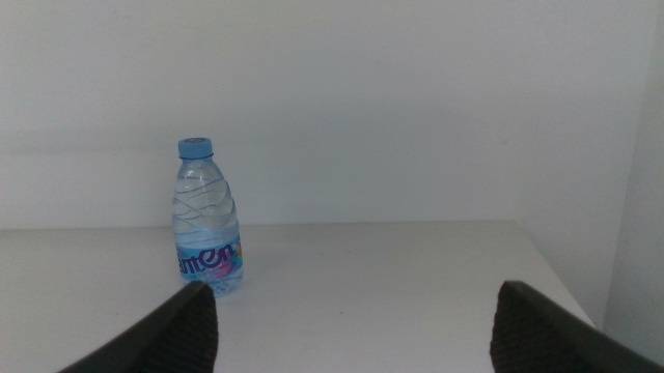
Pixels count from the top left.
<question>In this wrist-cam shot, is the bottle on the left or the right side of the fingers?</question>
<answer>Left</answer>
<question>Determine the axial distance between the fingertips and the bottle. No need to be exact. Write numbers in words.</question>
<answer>Three hundred twenty-three millimetres</answer>
